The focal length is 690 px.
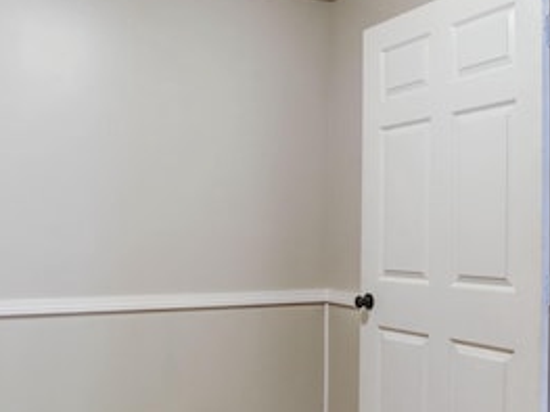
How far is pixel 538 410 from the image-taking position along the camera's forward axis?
6.21 ft

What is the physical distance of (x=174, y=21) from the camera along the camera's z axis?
3142mm

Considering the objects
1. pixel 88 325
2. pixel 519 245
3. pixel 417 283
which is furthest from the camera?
pixel 88 325

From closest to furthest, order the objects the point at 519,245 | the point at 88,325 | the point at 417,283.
1. the point at 519,245
2. the point at 417,283
3. the point at 88,325

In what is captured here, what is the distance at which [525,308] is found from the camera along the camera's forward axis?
1948 mm

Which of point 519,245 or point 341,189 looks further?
point 341,189

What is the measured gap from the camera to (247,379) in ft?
10.3

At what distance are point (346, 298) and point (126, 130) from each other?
1.19m

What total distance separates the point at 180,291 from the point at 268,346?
0.48m

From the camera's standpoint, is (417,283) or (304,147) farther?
(304,147)

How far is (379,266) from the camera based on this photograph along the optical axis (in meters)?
2.62

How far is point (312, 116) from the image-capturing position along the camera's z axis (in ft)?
11.1

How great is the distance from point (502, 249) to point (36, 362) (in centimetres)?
187

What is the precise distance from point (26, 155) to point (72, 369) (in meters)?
0.86

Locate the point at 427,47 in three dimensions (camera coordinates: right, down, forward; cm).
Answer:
(54, -55, 243)

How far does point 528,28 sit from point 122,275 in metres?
1.87

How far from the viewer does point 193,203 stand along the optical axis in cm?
312

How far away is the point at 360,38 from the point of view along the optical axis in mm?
3183

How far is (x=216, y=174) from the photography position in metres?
3.17

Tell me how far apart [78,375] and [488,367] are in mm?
1674

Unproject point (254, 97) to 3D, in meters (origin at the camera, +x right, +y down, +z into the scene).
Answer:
(-0.08, -0.49, 3.26)

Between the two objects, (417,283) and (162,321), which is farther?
(162,321)

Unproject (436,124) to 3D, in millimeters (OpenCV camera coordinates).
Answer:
(562, -280, 2362)
